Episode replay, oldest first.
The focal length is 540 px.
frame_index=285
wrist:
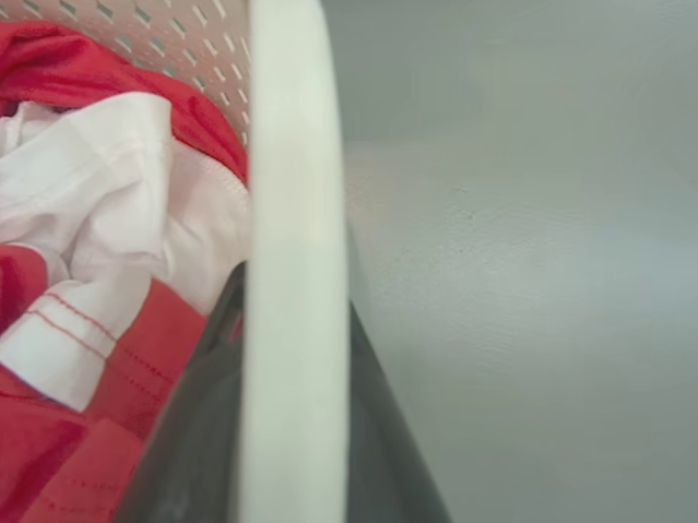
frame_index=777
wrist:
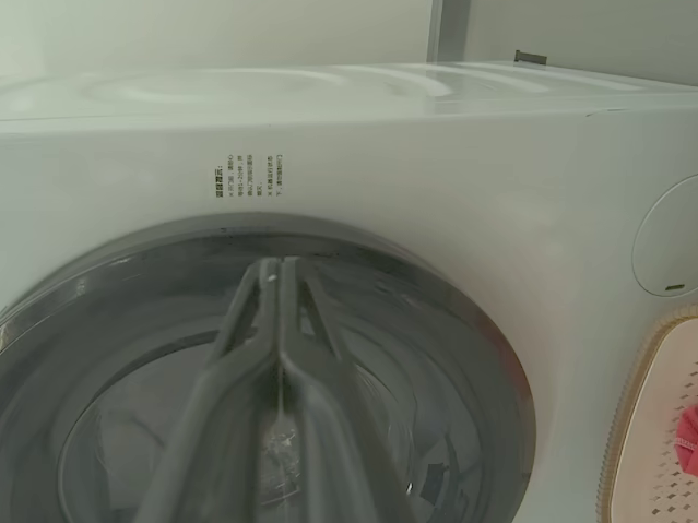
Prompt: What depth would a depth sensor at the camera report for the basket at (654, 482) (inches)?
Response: The basket at (654, 482) sits 19 inches from the camera.

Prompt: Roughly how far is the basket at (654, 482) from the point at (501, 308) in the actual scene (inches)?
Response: Between the basket at (654, 482) and the point at (501, 308), the distance is 9 inches.

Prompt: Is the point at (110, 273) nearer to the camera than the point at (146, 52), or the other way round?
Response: Comparing how far the point at (146, 52) and the point at (110, 273) are from the camera, the nearer is the point at (110, 273).

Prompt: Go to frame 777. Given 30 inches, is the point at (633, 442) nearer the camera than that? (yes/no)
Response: Yes.

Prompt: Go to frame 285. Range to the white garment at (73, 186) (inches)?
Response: The white garment at (73, 186) sits 6 inches from the camera.

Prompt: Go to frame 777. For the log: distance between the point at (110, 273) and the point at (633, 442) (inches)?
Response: Going straight from the point at (110, 273) to the point at (633, 442) covers 17 inches.

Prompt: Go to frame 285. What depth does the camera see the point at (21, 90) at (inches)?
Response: The point at (21, 90) lies at roughly 7 inches from the camera.

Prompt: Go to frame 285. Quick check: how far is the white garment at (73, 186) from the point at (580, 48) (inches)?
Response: The real-world distance between the white garment at (73, 186) and the point at (580, 48) is approximately 9 inches.

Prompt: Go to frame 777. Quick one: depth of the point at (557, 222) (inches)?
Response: The z-distance from the camera to the point at (557, 222) is 17 inches.

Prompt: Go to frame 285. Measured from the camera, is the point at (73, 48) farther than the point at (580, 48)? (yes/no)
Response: No.

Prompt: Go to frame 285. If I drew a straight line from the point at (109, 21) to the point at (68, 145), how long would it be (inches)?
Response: The real-world distance between the point at (109, 21) and the point at (68, 145) is approximately 2 inches.

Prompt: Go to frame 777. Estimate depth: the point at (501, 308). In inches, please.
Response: From where the picture was taken, the point at (501, 308) is about 17 inches away.

